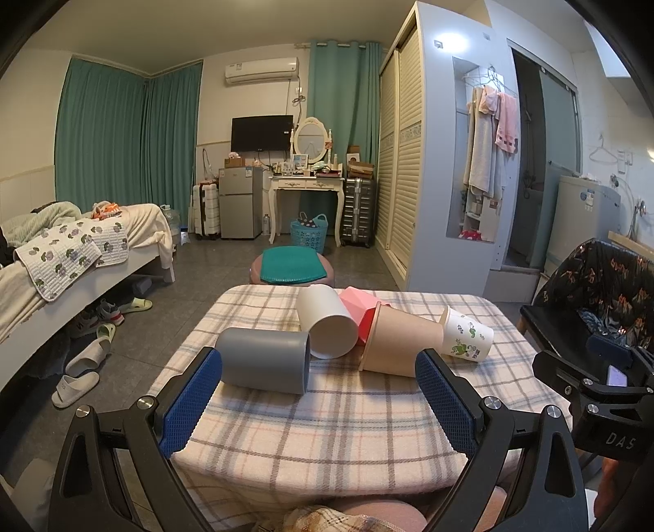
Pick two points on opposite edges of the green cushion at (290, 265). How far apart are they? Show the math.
Real size ≈ 18.5 cm
Edge pixels: (261, 265), (322, 265)
Size in the image = 322 - 261 = 61 px
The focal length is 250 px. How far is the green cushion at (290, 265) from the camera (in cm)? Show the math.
Depth = focal length · real size / size in the image = 250 · 18.5 / 61 = 75.8 cm
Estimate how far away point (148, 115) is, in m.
2.38
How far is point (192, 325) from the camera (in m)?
1.21
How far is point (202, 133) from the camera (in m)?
2.57
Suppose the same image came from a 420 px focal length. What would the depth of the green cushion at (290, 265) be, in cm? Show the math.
Depth = focal length · real size / size in the image = 420 · 18.5 / 61 = 127.4 cm
